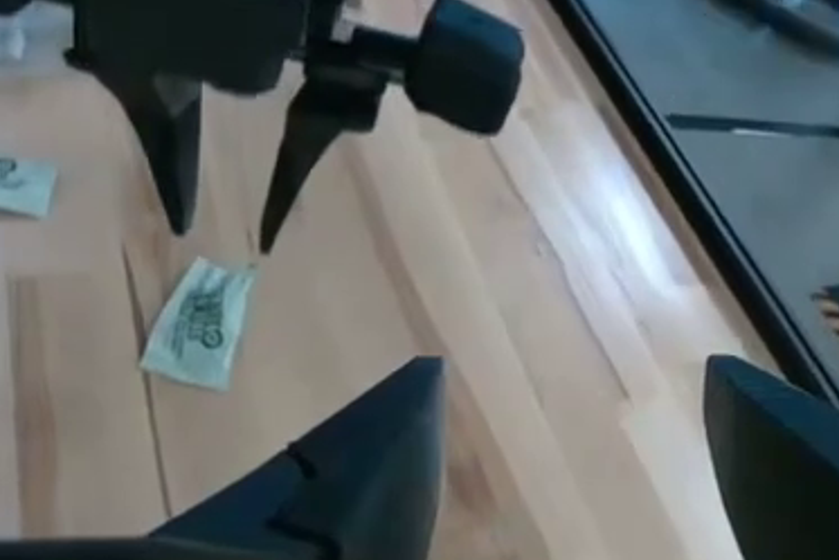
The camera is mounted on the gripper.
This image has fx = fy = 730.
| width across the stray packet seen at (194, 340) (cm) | 3 |
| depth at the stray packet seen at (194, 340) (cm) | 31 |
